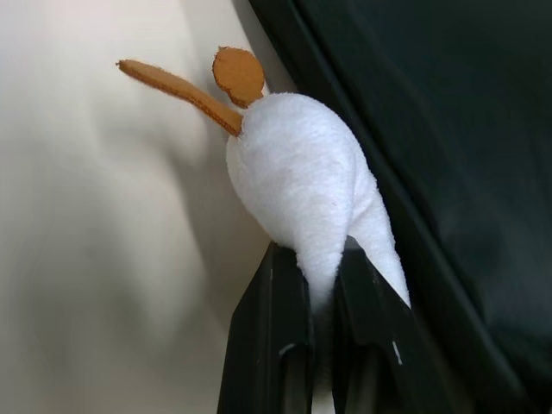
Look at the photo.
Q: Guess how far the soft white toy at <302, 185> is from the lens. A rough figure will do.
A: From the viewpoint of this photo, the soft white toy at <302, 185> is 7 centimetres away.
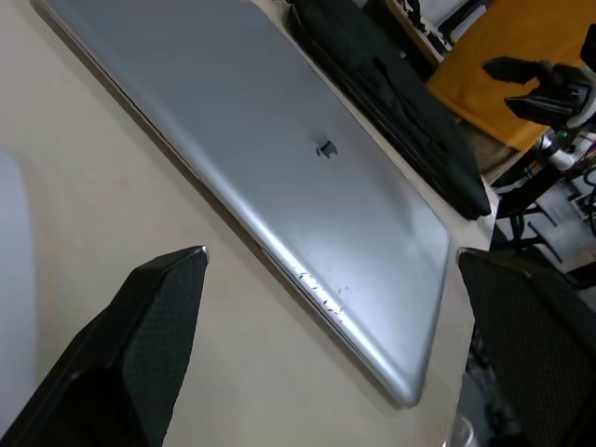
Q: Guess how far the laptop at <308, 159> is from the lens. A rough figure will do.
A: From the viewpoint of this photo, the laptop at <308, 159> is 27 centimetres away.
